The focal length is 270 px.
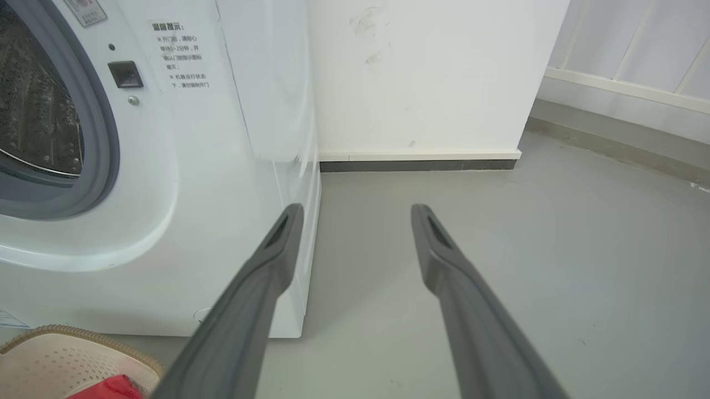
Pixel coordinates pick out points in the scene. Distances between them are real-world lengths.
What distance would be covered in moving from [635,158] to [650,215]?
0.341 metres

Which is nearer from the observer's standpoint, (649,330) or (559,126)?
(649,330)

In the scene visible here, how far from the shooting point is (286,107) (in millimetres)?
409

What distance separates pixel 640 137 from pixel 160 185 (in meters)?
1.570

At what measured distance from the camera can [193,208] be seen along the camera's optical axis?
0.299 metres

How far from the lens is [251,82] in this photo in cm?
26.2

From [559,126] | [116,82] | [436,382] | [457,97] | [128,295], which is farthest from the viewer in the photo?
[559,126]

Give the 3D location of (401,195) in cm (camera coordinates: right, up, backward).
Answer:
(15.4, 0.2, -87.5)

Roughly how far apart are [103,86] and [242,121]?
13.2cm

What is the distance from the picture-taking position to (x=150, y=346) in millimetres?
504

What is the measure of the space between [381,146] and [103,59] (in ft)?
2.564

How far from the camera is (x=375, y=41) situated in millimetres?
754

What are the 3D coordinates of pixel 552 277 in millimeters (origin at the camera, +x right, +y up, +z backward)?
(457, -187, -615)

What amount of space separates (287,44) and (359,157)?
0.554 meters

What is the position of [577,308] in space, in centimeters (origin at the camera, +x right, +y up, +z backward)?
(46.7, -23.4, -55.2)

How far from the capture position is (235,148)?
0.255m

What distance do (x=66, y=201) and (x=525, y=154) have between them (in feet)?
4.179

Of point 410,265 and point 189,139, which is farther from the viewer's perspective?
point 410,265

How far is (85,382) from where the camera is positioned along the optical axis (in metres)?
0.442

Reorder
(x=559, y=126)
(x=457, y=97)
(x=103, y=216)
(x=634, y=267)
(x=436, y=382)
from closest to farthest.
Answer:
(x=103, y=216) < (x=436, y=382) < (x=634, y=267) < (x=457, y=97) < (x=559, y=126)

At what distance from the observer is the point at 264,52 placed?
304 millimetres

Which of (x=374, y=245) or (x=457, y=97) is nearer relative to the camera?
(x=374, y=245)

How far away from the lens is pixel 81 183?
0.975ft
